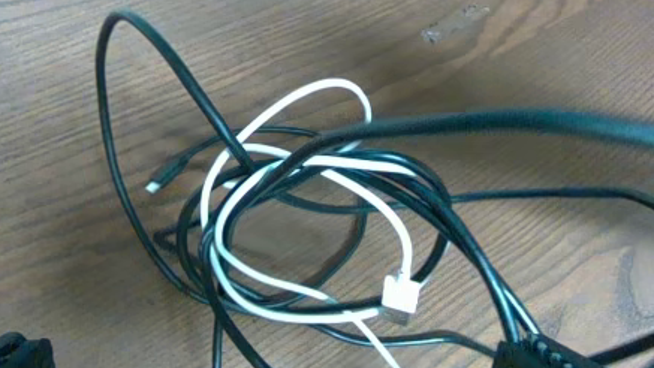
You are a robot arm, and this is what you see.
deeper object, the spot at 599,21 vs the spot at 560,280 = the spot at 599,21
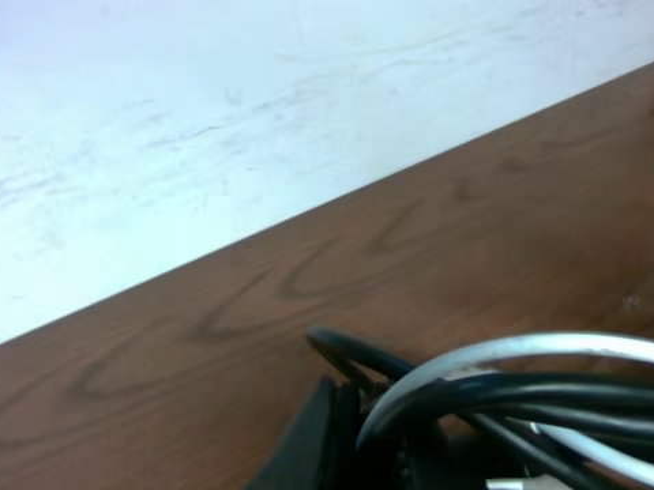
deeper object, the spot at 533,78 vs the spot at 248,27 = the spot at 533,78
